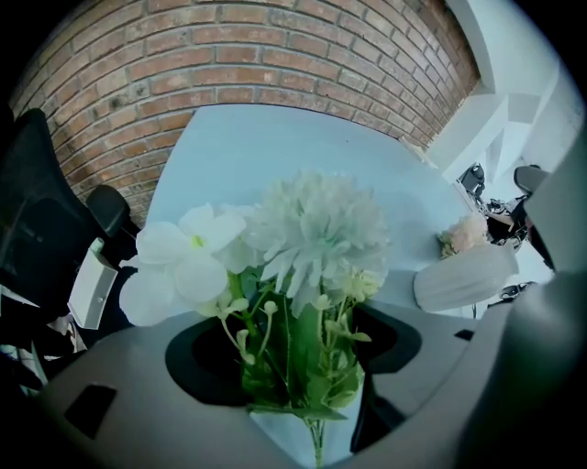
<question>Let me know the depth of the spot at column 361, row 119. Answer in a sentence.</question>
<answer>The depth is 439 mm.</answer>
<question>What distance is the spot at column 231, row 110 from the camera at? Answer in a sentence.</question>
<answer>The spot at column 231, row 110 sits about 271 mm away.</answer>
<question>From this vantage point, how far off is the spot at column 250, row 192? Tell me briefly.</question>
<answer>Around 153 mm.</answer>
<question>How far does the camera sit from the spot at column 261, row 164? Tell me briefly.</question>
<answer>Maybe 182 mm.</answer>
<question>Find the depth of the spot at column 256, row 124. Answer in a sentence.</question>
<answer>I'd say 247 mm.</answer>
